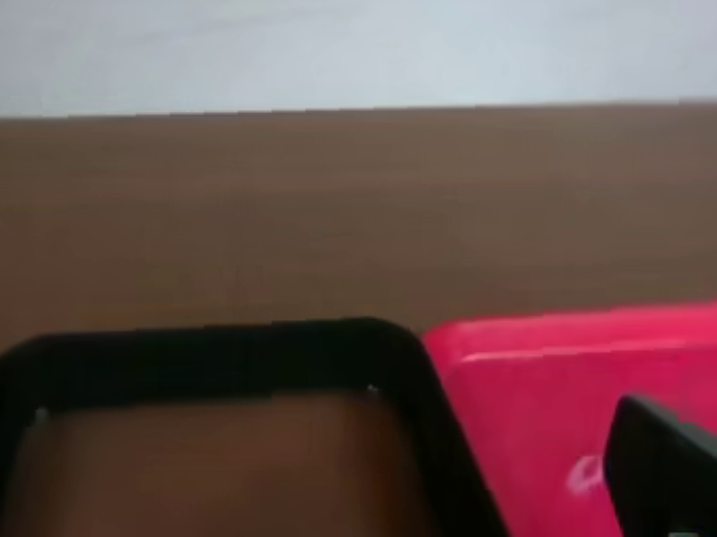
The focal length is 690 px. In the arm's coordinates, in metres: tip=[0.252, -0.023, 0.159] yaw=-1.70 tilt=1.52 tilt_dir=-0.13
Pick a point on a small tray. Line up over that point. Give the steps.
Small tray: pixel (208, 368)
Where the gripper would land: below the image
Gap right in the image ≈ -0.024 m
Gap up in the image ≈ 0.171 m
Image right, in the arm's axes = (cos(yaw), sin(yaw)) = (cos(-1.70), sin(-1.70)) = (-0.129, -0.992)
Image up, in the arm's axes = (-sin(yaw), cos(yaw)) = (0.992, -0.129)
Move = gap right × image right + gap up × image up = -0.024 × (-0.129, -0.992) + 0.171 × (0.992, -0.129) = (0.173, 0.002) m
New position = tip + move = (0.252, -0.023) + (0.173, 0.002) = (0.425, -0.021) m
Length of the move = √(0.173² + 0.002²) = 0.173 m
Lined up before moving (within 0.02 m)? 0.173 ≥ 0.02, so no
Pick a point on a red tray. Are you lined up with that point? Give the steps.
Red tray: pixel (696, 374)
Where the gripper would land: below the image
Gap right in the image ≈ 0.226 m
Gap up in the image ≈ 0.199 m
Image right, in the arm's axes = (cos(yaw), sin(yaw)) = (cos(-1.70), sin(-1.70)) = (-0.129, -0.992)
Image up, in the arm's axes = (-sin(yaw), cos(yaw)) = (0.992, -0.129)
Move = gap right × image right + gap up × image up = 0.226 × (-0.129, -0.992) + 0.199 × (0.992, -0.129) = (0.168, -0.250) m
New position = tip + move = (0.252, -0.023) + (0.168, -0.250) = (0.420, -0.273) m
Length of the move = √(0.168² + (-0.250)²) = 0.301 m
Lined up (within 0.02 m)? 0.301 ≥ 0.02, so no
